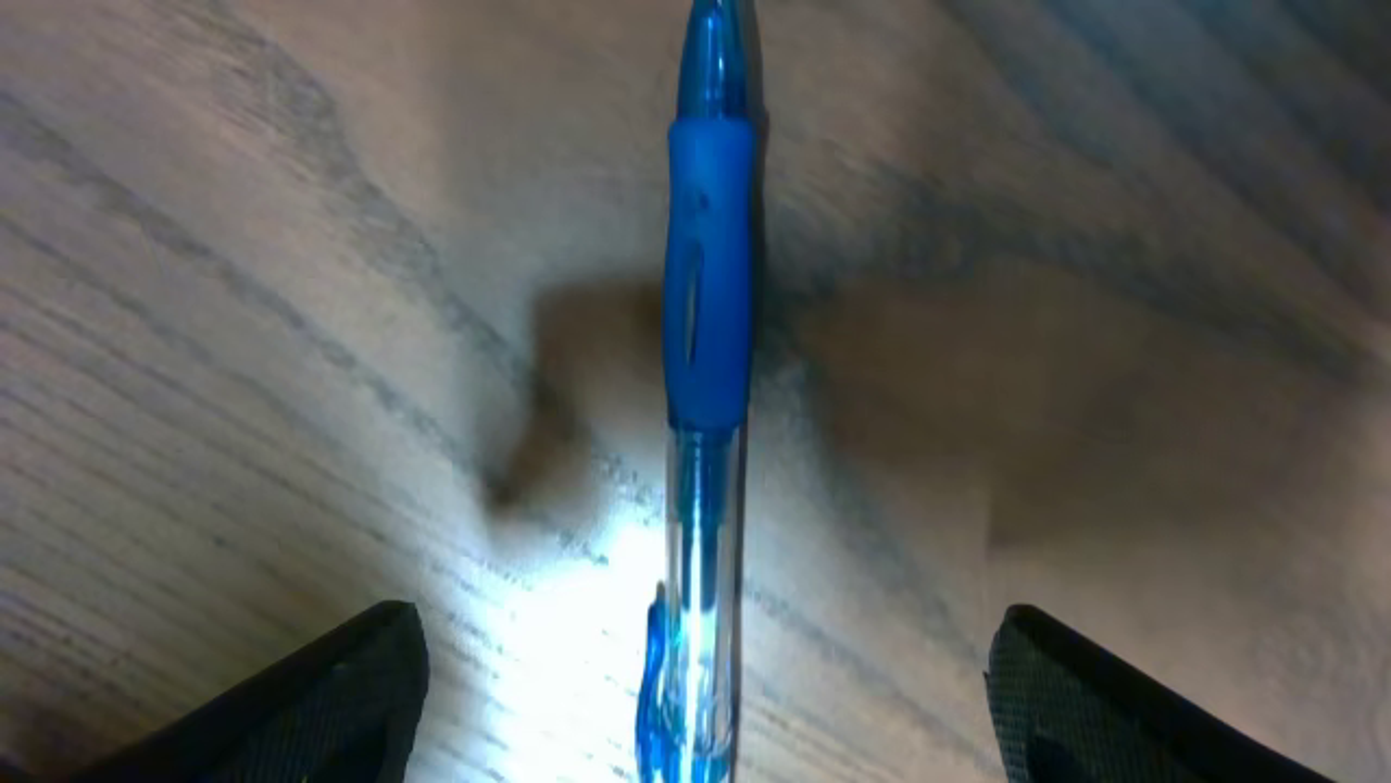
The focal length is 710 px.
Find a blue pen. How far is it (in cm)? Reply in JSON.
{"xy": [687, 710], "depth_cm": 11.3}
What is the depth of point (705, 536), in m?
0.104
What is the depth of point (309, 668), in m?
0.073
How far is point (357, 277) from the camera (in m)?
0.105
